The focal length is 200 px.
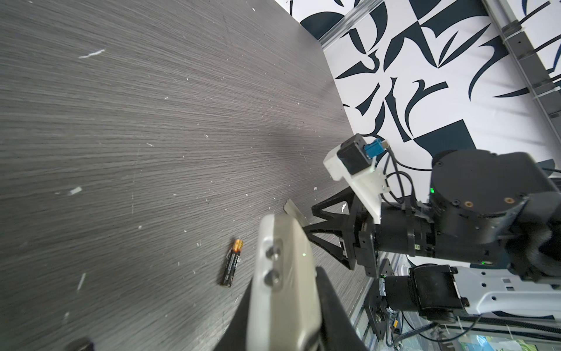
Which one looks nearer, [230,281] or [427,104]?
[230,281]

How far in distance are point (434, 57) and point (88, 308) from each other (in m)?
0.861

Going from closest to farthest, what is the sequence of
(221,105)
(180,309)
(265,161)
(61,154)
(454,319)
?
(61,154), (180,309), (221,105), (265,161), (454,319)

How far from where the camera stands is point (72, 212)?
13.5cm

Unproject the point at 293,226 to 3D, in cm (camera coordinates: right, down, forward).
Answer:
(0.2, 2.1, 7.3)

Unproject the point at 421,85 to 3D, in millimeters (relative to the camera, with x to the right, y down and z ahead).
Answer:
(433, -247, 634)

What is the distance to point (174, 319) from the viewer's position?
157 mm

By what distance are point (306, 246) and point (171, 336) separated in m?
0.160

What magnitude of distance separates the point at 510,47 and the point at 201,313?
832 mm

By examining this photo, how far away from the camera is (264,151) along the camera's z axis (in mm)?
308

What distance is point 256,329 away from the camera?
0.054m

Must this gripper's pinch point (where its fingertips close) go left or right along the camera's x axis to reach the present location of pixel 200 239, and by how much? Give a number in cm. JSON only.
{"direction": "left", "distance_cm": 8.4}

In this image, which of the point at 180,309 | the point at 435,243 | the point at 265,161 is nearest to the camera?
the point at 180,309

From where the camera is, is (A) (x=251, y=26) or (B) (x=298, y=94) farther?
(B) (x=298, y=94)

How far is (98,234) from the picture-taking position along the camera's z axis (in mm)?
141

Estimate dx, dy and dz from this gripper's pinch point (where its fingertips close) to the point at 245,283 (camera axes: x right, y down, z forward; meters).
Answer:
(-0.045, 0.067, 0.120)

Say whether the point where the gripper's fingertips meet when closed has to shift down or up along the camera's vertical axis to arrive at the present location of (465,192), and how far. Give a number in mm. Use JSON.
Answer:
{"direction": "up", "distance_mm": 33}

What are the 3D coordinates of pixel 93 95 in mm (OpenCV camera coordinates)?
(-162, -57, 164)

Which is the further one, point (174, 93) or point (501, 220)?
point (174, 93)

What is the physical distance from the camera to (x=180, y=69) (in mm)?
238

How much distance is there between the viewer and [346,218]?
23.7cm

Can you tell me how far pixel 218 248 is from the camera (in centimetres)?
20.4

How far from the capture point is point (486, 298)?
321mm

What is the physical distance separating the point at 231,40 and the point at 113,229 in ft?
1.022

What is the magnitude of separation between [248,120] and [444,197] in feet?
0.825

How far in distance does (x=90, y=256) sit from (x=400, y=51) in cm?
85.1

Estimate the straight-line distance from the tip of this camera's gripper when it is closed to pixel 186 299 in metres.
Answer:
0.126
